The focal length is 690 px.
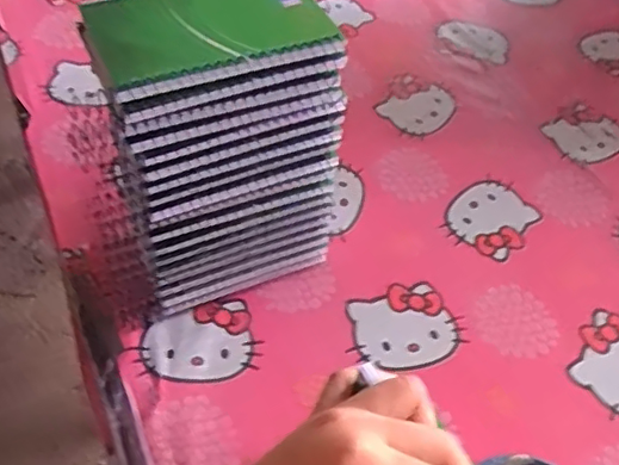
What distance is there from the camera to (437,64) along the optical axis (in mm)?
733

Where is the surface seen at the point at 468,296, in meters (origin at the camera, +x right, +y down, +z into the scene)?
(0.127, 0.051, 0.538)

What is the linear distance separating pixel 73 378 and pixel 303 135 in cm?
121.5

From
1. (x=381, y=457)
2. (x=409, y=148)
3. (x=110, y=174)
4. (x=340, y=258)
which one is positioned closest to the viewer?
(x=381, y=457)

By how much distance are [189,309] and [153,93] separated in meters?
0.194

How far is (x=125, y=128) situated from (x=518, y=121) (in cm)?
43.2

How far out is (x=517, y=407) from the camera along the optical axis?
0.472 m

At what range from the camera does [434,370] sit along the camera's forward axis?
49.4cm

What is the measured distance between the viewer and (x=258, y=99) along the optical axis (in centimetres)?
40.7

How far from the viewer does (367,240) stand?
57.4 cm

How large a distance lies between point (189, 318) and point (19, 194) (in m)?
1.497

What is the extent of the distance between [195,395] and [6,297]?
1.239 metres

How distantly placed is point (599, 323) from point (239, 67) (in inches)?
13.32

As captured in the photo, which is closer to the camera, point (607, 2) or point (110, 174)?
point (110, 174)

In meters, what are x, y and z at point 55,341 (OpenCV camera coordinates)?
(-0.545, 0.237, 1.509)

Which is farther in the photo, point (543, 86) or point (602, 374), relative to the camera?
point (543, 86)

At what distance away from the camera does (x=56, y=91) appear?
0.693m

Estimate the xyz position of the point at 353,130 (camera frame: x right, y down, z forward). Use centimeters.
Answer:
(4.2, -9.6, 65.4)

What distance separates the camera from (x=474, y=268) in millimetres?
556

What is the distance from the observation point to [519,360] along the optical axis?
19.64 inches

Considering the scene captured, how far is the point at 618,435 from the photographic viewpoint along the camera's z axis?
1.508ft

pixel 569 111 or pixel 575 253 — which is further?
pixel 569 111

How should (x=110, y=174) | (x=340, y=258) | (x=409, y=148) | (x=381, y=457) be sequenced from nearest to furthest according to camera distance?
1. (x=381, y=457)
2. (x=110, y=174)
3. (x=340, y=258)
4. (x=409, y=148)
